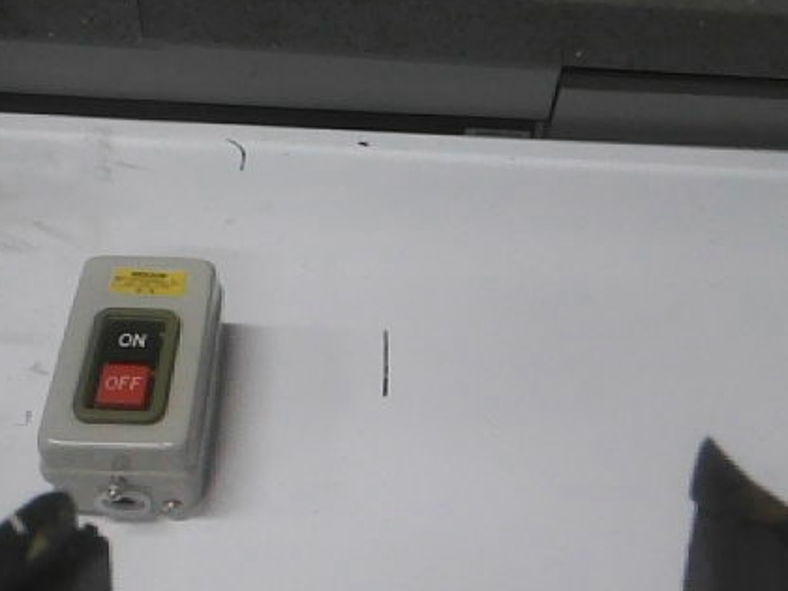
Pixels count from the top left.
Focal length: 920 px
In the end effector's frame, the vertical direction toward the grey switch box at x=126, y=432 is down.
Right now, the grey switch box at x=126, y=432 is 0.238 m from the gripper tips.
